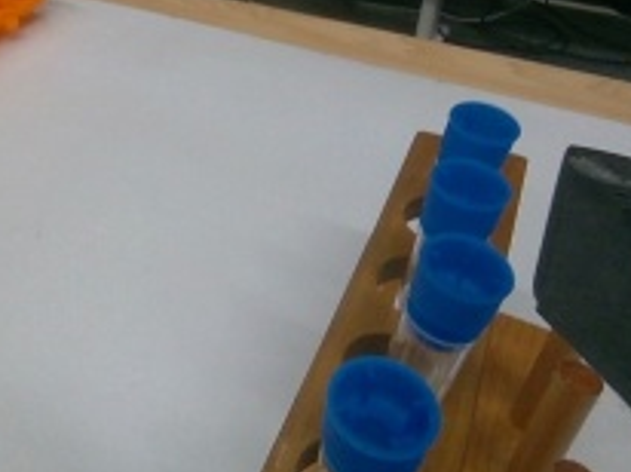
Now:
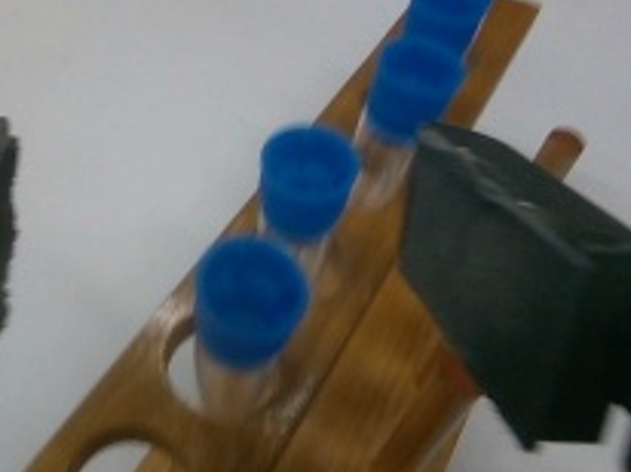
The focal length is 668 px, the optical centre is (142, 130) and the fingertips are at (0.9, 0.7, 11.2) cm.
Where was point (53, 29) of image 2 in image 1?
[23, 196]
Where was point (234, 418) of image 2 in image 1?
out of view
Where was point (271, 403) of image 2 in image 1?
out of view
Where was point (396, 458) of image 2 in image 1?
out of view
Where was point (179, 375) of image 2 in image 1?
out of view
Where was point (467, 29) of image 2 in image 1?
[498, 212]
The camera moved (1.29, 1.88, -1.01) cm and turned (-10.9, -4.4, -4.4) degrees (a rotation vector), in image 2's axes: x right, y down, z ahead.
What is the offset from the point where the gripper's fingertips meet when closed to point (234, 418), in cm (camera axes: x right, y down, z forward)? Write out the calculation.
Same point in image 1: out of view, so can't triangulate
Depth ≈ 12.5 cm
Right of the camera = (x - centre x) * depth / focal length = (234 - 142) * 12.5 / 668 = 1.7 cm
Down from the camera = (y - centre y) * depth / focal length = (418 - 130) * 12.5 / 668 = 5.4 cm
Offset = (right, down, depth) - fingertips = (1.7, 5.4, 12.5) - (0.9, 0.7, 11.2) = (0.8, 4.7, 1.3) cm
Between the fingers? no
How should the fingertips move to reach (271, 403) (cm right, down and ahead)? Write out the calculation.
Same point in image 1: out of view, so can't triangulate
Depth ≈ 12.7 cm
Right of the camera = (x - centre x) * depth / focal length = (271 - 142) * 12.7 / 668 = 2.5 cm
Down from the camera = (y - centre y) * depth / focal length = (403 - 130) * 12.7 / 668 = 5.2 cm
Offset = (right, down, depth) - fingertips = (2.5, 5.2, 12.7) - (0.9, 0.7, 11.2) = (1.6, 4.5, 1.5) cm
Between the fingers? no
